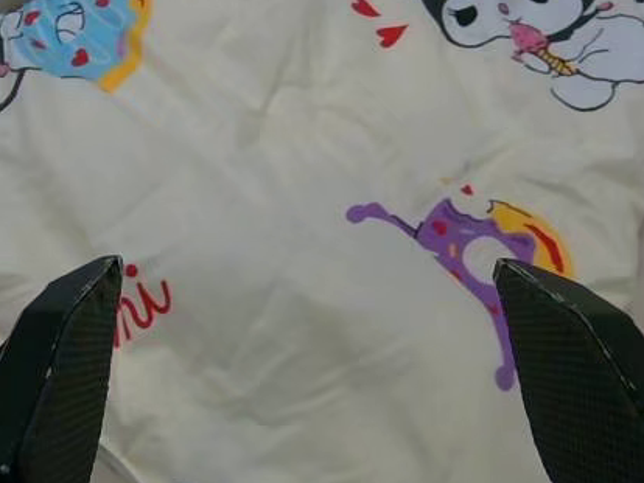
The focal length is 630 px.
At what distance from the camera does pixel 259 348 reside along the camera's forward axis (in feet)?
1.096

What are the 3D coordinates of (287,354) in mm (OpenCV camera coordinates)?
(-19, 59, 334)

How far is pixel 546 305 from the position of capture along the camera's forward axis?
10.2cm

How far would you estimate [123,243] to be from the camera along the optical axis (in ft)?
1.133

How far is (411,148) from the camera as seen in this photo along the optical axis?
1.318 ft

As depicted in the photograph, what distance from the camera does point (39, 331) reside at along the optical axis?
0.269 ft

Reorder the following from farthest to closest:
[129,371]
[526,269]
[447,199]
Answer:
[447,199]
[129,371]
[526,269]

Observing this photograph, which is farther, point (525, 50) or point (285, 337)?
point (525, 50)

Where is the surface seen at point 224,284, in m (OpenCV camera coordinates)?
(-0.053, 0.024, 0.341)

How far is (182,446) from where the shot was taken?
322 millimetres

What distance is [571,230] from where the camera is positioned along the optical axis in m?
0.386

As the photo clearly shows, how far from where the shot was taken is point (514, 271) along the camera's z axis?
11.6 cm

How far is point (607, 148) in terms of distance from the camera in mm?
410

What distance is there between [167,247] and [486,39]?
0.877 ft

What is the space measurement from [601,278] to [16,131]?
35.5 centimetres

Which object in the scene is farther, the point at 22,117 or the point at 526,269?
the point at 22,117

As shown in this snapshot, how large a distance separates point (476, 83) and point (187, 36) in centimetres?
20.0

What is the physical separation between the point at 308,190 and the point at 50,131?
0.163 m

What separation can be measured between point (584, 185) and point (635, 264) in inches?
2.11

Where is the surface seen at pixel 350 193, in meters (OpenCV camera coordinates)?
(0.016, -0.029, 0.379)

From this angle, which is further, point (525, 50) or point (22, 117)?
point (525, 50)

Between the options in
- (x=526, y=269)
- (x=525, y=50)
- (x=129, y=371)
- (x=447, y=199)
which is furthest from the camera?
(x=525, y=50)

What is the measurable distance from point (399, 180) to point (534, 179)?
0.272 feet
